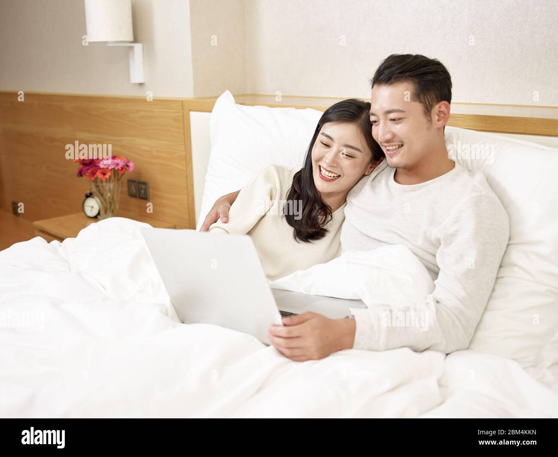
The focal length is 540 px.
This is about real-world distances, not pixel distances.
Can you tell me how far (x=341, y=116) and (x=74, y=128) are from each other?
6.17ft

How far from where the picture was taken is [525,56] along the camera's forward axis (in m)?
1.64

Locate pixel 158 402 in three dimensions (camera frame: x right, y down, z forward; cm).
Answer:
(-19, 27, 85)

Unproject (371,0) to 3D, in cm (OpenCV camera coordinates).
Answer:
(33, -81, 193)

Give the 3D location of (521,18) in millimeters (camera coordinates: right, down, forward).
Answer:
(727, -629, 1624)

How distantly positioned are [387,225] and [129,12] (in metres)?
1.55

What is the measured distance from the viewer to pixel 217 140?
1893 mm

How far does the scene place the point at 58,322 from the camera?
1.07m

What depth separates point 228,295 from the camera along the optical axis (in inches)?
41.3

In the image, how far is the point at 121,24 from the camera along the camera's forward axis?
87.0 inches

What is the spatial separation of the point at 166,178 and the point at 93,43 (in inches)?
34.8

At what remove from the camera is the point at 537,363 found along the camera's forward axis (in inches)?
42.6

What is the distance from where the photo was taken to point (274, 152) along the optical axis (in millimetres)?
1716

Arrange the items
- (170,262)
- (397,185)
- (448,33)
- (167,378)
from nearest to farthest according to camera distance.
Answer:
(167,378) < (170,262) < (397,185) < (448,33)

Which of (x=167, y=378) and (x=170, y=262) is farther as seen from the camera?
(x=170, y=262)

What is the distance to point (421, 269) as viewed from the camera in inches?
45.7

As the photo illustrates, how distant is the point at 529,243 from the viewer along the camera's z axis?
3.78ft

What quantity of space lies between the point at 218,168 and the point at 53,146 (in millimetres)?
1540

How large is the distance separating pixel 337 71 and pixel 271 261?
959mm

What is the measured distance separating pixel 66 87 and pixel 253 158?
5.55 feet

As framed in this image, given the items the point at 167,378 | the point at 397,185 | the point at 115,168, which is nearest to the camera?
the point at 167,378

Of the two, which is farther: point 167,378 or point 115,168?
point 115,168
